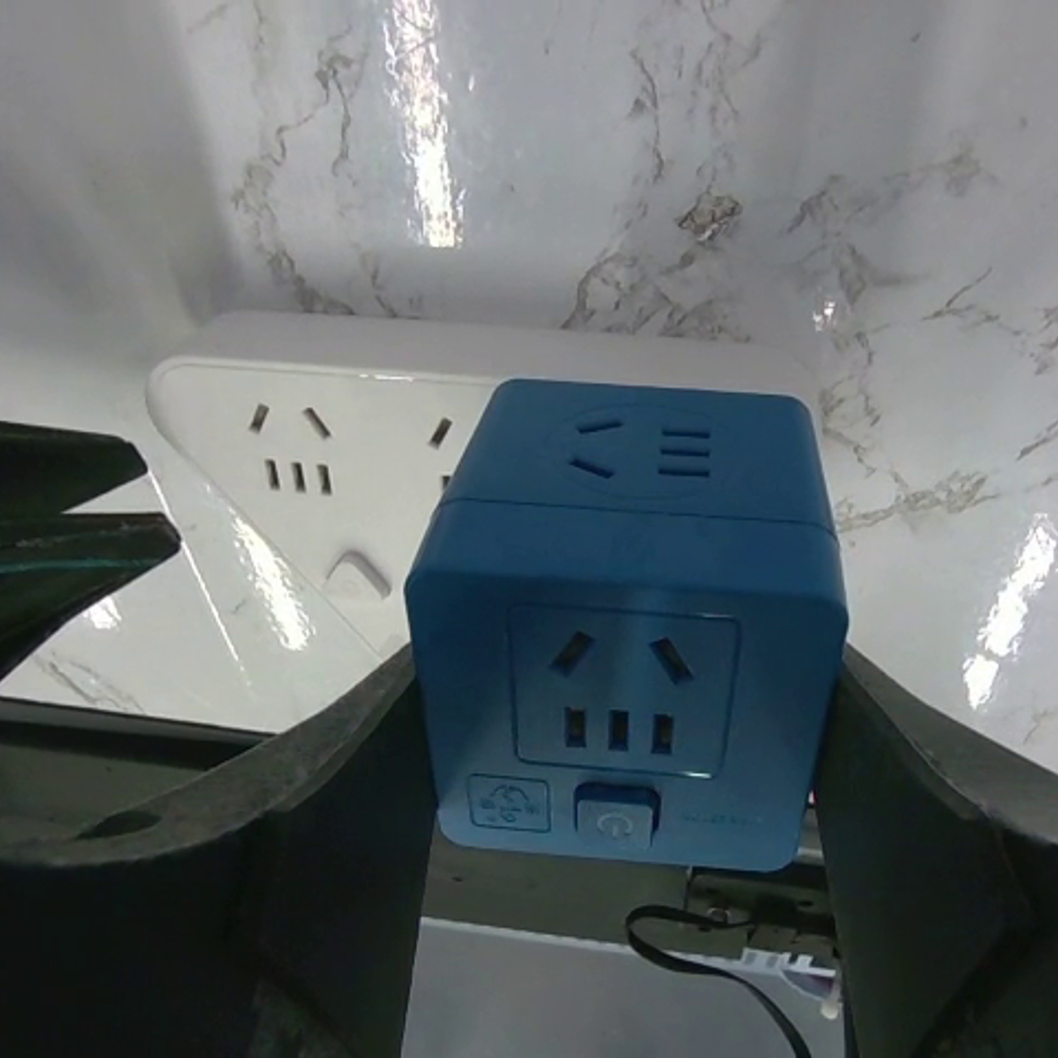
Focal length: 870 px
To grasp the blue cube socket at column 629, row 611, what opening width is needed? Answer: It measures about 6 cm.
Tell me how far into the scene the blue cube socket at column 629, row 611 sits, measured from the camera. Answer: The blue cube socket at column 629, row 611 sits about 11 cm away.
